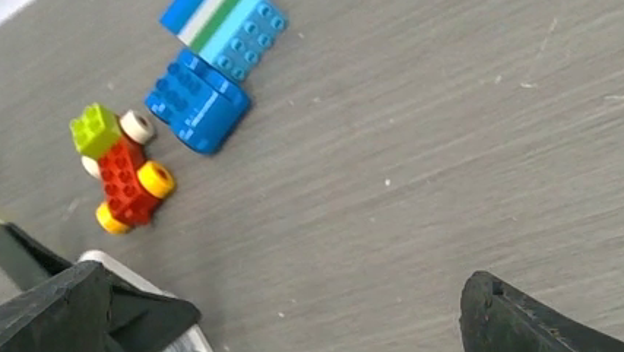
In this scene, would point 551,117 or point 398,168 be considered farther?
point 398,168

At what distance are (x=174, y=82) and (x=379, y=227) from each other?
0.203 metres

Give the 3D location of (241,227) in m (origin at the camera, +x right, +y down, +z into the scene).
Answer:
(-0.048, 0.035, 0.432)

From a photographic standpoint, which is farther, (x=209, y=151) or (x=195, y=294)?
(x=209, y=151)

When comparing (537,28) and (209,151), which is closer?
(537,28)

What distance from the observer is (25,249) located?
30.6 centimetres

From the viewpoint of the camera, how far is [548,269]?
0.310 m

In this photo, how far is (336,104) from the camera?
43.0 cm

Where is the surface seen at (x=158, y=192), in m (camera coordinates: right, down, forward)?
(-0.115, 0.012, 0.470)

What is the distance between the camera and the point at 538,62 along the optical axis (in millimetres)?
360

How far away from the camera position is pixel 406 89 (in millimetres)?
402

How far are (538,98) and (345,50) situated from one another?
0.476ft

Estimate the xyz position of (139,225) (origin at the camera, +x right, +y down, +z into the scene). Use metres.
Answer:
(-0.135, 0.039, 0.491)

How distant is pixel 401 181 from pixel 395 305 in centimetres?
7.5

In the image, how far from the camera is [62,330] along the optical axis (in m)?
0.117

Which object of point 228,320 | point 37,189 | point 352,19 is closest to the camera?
point 228,320

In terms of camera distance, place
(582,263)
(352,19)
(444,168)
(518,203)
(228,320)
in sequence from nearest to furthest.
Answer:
(582,263) < (518,203) < (444,168) < (228,320) < (352,19)

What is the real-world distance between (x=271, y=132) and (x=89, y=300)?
32.4 cm

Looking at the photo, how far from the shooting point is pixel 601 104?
330 millimetres

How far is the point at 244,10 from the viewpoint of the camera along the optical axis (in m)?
0.471

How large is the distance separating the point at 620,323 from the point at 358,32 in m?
0.254

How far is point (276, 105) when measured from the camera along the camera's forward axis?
460mm

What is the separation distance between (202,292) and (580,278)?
24.2cm
